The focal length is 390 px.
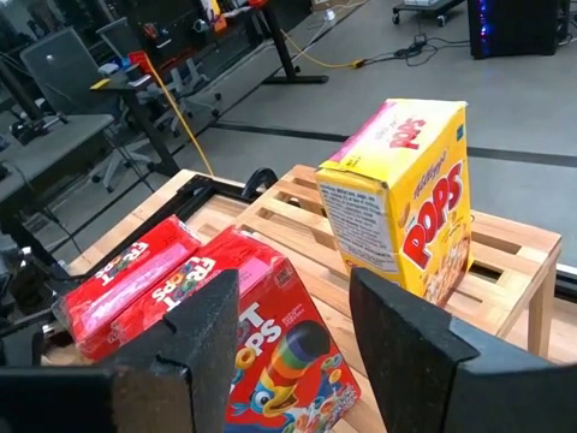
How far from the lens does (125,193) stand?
2.849m

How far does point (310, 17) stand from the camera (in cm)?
474.7

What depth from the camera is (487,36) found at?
261.1 centimetres

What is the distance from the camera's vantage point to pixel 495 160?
1853mm

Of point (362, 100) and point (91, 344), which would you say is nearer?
point (91, 344)

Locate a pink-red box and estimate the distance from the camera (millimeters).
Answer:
[279,325], 166 millimeters

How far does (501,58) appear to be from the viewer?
8.441 ft

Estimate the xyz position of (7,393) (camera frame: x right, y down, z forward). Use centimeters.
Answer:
(-2.5, 1.6, 3.2)

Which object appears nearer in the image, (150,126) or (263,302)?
(263,302)

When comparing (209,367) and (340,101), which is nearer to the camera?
(209,367)

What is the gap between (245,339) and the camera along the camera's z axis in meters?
0.157

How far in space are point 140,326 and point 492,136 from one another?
7.155 ft

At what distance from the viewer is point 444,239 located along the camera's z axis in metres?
0.225

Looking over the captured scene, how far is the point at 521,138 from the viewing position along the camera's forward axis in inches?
75.16

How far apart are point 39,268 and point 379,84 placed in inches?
107.45

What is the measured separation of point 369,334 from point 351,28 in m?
4.421

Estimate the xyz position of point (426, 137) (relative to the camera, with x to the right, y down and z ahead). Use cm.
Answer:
(6.3, -3.6, 18.3)

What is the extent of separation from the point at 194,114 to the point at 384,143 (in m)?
3.603
